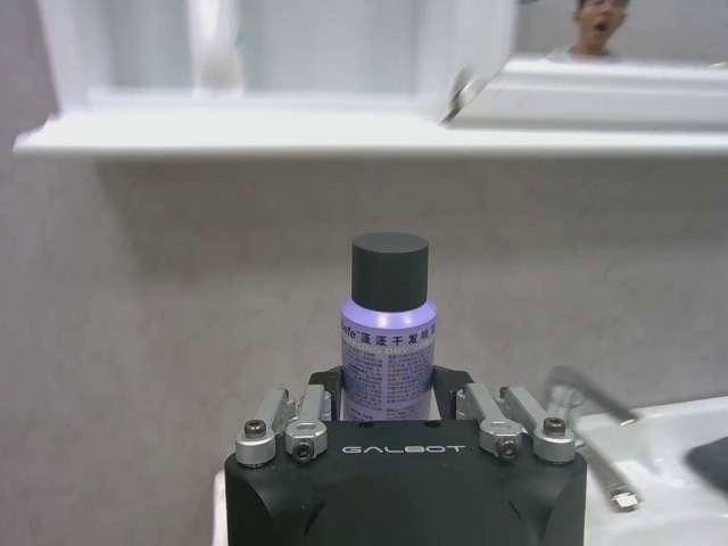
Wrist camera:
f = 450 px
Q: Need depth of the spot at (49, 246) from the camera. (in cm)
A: 41.4 centimeters from the camera.
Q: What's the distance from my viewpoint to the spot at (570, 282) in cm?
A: Depth: 55.0 centimeters.
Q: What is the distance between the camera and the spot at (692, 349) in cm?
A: It's roughly 63.3 centimeters from the lens.
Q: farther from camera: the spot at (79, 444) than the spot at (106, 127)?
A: Yep.
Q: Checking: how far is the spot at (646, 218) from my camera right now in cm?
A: Close to 54.6 centimeters.
